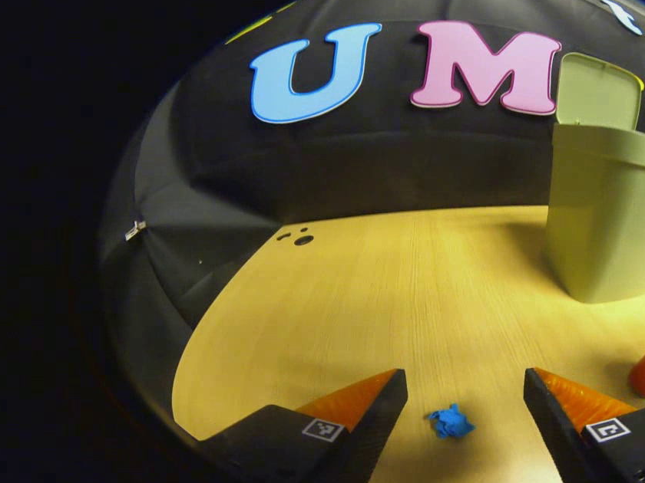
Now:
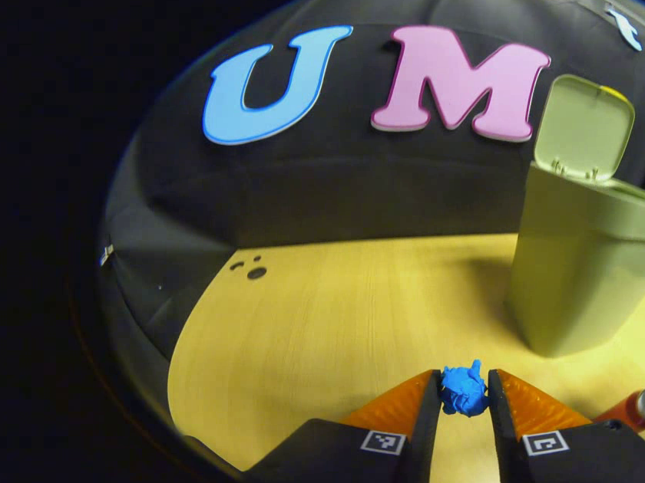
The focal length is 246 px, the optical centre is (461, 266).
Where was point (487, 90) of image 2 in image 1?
[510, 71]
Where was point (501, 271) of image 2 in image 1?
[537, 231]
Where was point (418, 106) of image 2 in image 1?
[451, 86]
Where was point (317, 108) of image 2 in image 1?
[361, 91]
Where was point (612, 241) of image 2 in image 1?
[628, 168]
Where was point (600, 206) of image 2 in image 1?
[611, 136]
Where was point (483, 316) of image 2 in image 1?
[522, 267]
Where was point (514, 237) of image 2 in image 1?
[547, 206]
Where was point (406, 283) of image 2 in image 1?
[448, 242]
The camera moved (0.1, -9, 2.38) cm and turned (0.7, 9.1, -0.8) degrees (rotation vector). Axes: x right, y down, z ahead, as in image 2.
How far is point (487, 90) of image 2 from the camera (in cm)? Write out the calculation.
Match in image 1: (510, 71)
Lens distortion: too large to triangulate
Estimated depth: about 37.2 cm
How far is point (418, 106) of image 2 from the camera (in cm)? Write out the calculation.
Match in image 1: (451, 86)
Lens distortion: too large to triangulate
Estimated depth: about 36.5 cm
